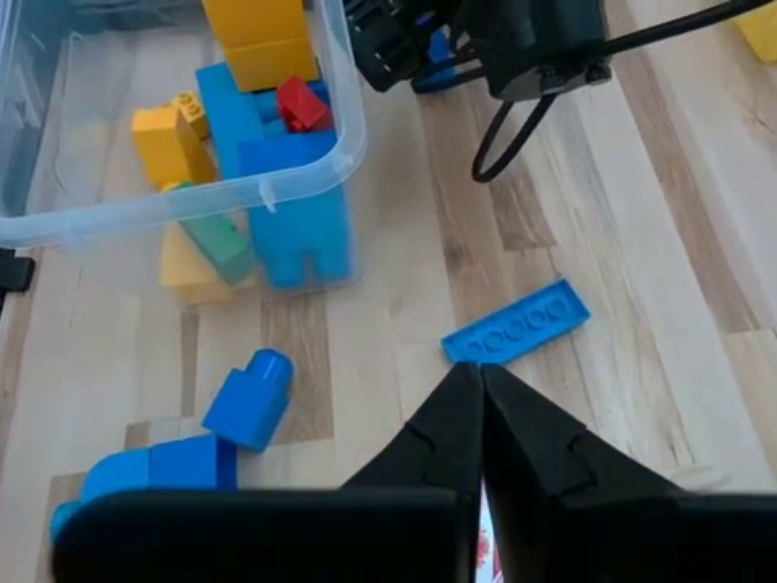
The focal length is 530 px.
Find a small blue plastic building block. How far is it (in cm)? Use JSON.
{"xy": [547, 314], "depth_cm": 35.3}
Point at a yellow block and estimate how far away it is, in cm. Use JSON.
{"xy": [177, 159], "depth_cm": 36.6}
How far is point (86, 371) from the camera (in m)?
0.353
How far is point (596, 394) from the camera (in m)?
0.340
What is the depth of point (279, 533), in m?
0.036
